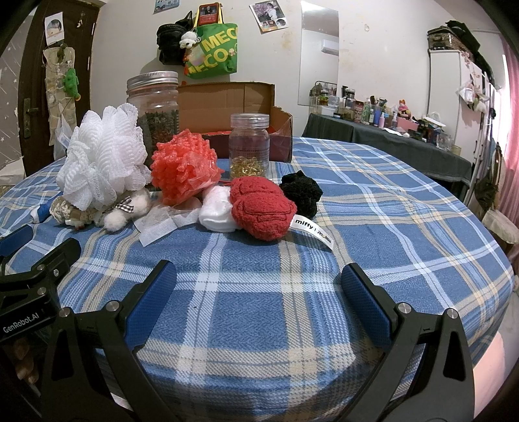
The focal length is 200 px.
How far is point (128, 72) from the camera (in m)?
1.05
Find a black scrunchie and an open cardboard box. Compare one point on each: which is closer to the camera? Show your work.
Black scrunchie: at (302, 190), depth ≈ 15.5 cm
Open cardboard box: at (234, 107), depth ≈ 47.9 cm
Depths: 15.5 < 47.9
Closer: black scrunchie
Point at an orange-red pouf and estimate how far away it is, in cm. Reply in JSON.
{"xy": [185, 169], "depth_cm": 12.7}
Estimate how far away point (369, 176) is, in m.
0.28
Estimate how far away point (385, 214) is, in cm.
17.3
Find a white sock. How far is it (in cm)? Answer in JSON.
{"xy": [216, 211], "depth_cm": 14.3}
